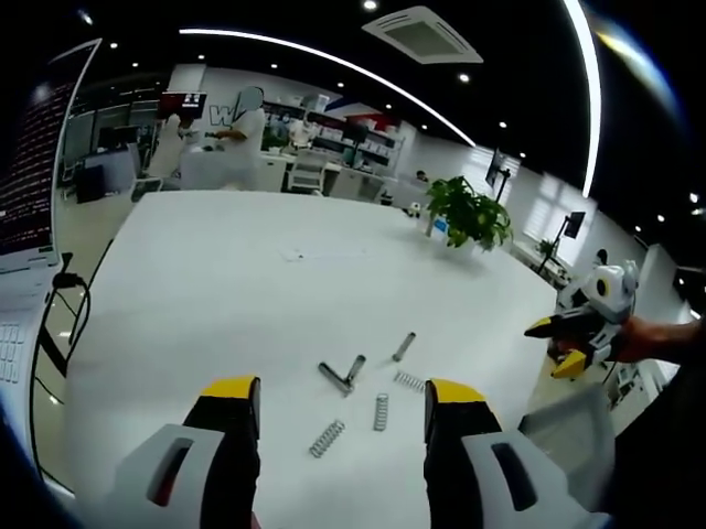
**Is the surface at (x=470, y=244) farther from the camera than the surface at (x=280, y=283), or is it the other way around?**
surface at (x=470, y=244)

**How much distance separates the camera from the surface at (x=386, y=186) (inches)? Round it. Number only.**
77

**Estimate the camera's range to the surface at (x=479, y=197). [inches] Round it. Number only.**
30

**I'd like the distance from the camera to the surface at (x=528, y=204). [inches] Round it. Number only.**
159

